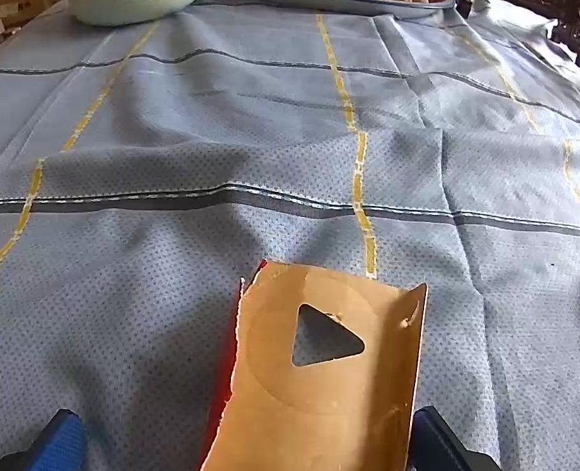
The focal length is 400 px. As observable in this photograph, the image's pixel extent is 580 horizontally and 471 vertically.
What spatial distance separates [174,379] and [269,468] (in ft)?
0.13

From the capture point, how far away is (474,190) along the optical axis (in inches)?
7.27

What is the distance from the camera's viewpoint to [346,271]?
14.3 cm

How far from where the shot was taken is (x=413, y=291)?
0.434ft

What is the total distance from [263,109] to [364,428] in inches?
6.71

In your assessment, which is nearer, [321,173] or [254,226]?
[254,226]

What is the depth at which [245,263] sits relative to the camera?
0.14 m

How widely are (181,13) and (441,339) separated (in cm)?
35.3

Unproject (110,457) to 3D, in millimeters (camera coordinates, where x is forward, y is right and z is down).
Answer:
(91, -51, 62)

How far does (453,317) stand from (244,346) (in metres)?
0.08

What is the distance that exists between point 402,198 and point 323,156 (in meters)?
0.04

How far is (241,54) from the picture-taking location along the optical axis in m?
0.27

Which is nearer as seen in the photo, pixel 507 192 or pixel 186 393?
pixel 186 393

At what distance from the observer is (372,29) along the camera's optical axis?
0.33 meters

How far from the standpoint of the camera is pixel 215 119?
202 mm

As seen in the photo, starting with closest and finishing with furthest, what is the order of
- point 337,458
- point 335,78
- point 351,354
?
point 337,458, point 351,354, point 335,78

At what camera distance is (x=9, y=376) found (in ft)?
0.34

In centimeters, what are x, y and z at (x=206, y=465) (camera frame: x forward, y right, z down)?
(8.6, -2.0, 5.8)

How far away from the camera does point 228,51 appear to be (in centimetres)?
26.6

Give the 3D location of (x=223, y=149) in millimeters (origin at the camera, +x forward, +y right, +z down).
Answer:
(163, -27, -37)

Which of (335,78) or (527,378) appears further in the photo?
(335,78)

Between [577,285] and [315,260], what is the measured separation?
0.13m

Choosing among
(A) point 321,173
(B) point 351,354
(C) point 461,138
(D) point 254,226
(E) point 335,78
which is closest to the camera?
(B) point 351,354
